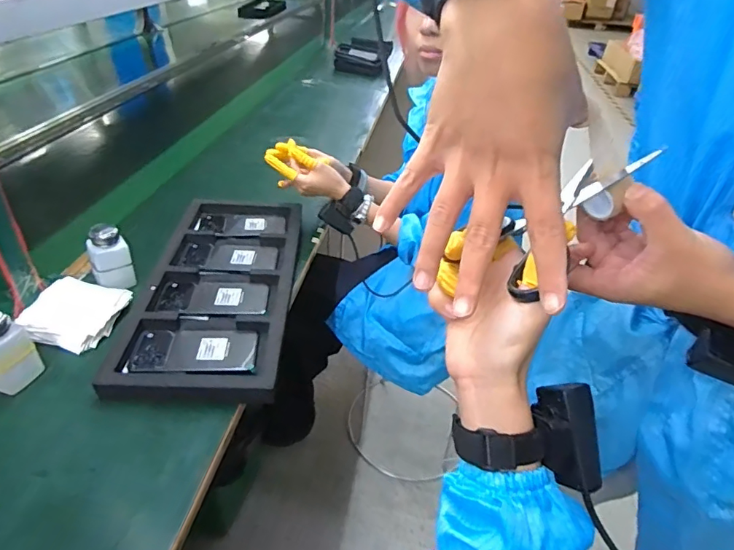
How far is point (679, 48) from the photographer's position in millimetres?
406

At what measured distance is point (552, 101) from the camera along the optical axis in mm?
275

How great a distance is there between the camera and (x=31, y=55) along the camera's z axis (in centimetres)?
187.7

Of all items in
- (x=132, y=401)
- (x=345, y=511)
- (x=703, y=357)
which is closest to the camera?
(x=703, y=357)

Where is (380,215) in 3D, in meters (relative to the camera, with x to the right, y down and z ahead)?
(0.009, -0.041, 0.339)

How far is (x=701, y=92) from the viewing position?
0.402 m

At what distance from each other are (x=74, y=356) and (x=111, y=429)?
148 millimetres

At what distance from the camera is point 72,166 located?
1.324 meters

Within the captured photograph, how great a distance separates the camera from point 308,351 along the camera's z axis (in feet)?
3.955

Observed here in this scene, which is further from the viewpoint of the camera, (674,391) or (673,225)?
(674,391)

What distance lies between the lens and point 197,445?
1.798ft

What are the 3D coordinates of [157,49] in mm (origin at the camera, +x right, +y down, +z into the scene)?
(-1010, -1081, 2288)

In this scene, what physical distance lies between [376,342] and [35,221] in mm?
1002

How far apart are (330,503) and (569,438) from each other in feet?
3.415

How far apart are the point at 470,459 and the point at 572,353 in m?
0.347

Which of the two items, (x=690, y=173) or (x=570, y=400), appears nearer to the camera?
(x=570, y=400)

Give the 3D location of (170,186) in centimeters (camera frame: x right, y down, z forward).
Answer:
(-43.7, -19.4, 105.7)

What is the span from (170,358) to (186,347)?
26 millimetres

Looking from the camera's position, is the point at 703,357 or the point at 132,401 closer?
the point at 703,357

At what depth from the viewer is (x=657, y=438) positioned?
20.90 inches

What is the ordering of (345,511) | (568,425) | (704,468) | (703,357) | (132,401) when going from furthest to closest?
(345,511) > (132,401) > (704,468) > (703,357) > (568,425)

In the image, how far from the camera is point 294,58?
80.04 inches
